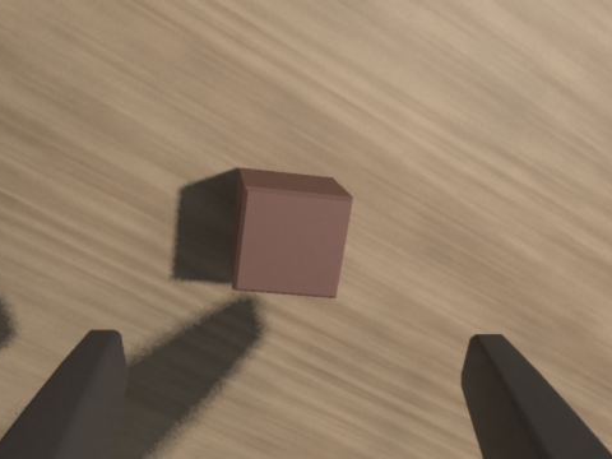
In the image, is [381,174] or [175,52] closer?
[175,52]

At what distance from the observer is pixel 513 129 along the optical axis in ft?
0.683

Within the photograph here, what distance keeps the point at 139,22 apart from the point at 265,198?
7.2cm

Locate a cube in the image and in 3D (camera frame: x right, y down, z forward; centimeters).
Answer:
(288, 233), at (-0.5, 0.1, 17.1)

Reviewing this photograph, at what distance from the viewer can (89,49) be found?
17.7cm

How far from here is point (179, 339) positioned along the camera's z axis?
211mm

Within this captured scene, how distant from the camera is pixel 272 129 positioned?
19.4 cm

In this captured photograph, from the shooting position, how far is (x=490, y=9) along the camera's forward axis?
0.639ft

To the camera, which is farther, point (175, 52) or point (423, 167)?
point (423, 167)

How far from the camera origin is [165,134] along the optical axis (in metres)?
0.189

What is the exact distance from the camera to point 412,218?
212 millimetres

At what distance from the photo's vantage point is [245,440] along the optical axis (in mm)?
228

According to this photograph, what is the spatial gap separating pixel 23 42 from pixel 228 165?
0.250ft

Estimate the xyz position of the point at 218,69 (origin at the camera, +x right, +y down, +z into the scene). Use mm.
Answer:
(-29, -53, 186)

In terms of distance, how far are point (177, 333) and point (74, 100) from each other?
91 millimetres

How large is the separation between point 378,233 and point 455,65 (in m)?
0.065

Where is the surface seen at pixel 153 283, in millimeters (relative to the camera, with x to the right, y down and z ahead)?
(-56, 20, 203)
